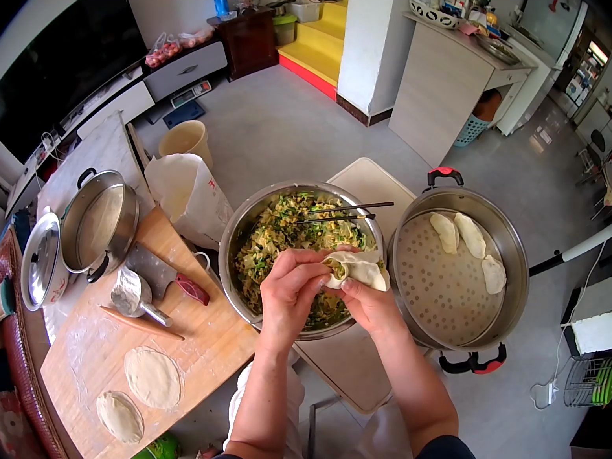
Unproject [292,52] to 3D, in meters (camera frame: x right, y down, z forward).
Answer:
(-0.111, -1.403, 1.534)

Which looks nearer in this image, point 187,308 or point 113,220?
point 187,308

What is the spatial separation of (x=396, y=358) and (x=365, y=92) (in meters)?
1.287

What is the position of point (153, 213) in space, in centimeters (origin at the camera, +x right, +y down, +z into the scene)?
(-44.5, -5.3, 60.4)

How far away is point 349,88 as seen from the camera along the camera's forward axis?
1.226 metres

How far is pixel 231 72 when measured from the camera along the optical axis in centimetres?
151.3

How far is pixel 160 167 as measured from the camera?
0.664 metres

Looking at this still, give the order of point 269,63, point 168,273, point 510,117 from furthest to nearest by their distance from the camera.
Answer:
point 269,63 → point 510,117 → point 168,273

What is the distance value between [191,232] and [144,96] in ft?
4.168

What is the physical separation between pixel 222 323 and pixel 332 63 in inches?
67.87

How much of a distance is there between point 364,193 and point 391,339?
0.416 meters

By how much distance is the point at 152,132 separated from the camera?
4.420 feet

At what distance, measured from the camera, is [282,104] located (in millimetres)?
1498

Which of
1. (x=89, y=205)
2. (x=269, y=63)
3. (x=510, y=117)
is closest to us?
(x=89, y=205)

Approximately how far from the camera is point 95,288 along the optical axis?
1.696 feet

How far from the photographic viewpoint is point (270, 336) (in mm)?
285

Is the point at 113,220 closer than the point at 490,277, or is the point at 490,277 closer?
the point at 490,277

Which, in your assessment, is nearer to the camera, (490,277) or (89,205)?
(490,277)

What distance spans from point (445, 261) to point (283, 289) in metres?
0.393

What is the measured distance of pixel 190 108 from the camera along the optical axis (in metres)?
1.440

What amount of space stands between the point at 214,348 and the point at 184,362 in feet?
0.295

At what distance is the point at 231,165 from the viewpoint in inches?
49.12

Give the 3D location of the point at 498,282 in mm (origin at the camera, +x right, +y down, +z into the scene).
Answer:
(432, 113, 405)
